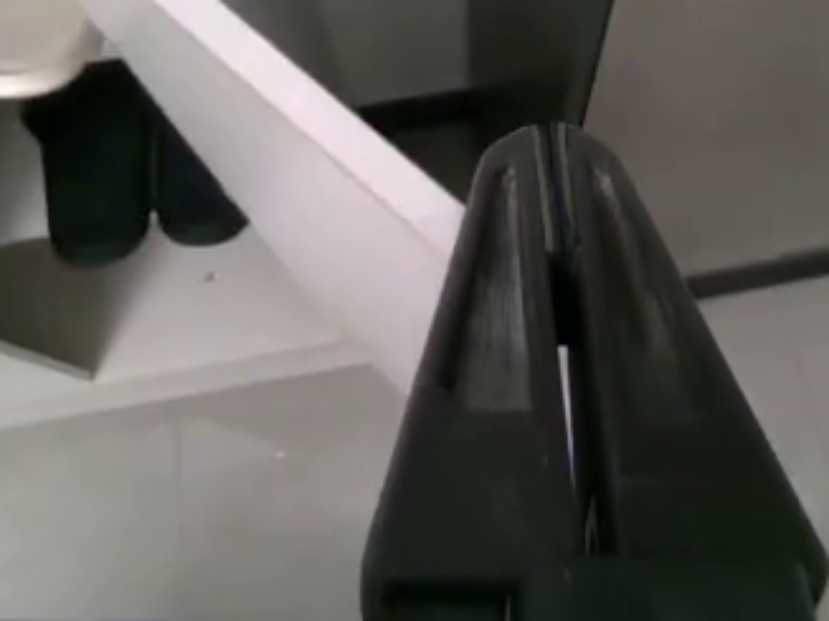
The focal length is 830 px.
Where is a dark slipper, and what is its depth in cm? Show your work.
Pixel: (84, 122)
Edge pixels: (44, 176), (150, 153)
Size in the image = √((150 - 44)² + (176 - 153)²) = 108 px
Physical size ≈ 8.2 cm
Depth = focal length · physical size / size in the image = 830 · 8.2 / 108 = 63.0 cm
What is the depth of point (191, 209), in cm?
61.3
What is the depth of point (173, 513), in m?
0.917
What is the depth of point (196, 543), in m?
0.914
